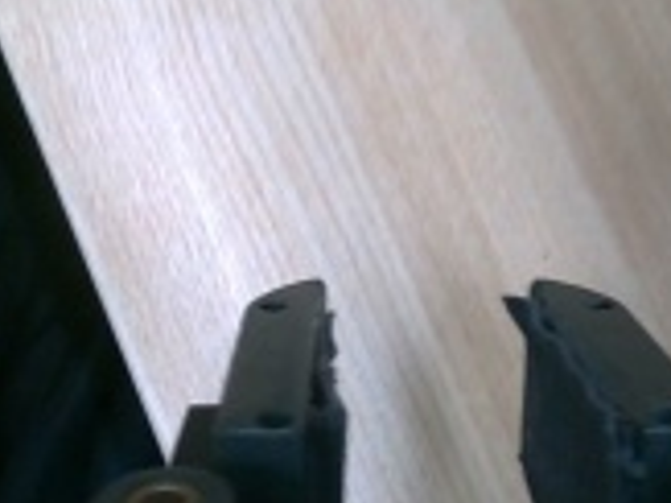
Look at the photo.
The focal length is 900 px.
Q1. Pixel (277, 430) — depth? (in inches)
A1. 3 in

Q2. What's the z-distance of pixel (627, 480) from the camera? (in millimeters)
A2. 69 mm

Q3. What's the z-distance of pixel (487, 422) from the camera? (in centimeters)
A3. 14 cm

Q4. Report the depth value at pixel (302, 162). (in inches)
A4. 6 in

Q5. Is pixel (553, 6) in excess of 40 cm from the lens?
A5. no

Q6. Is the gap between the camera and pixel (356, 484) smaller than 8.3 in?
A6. yes

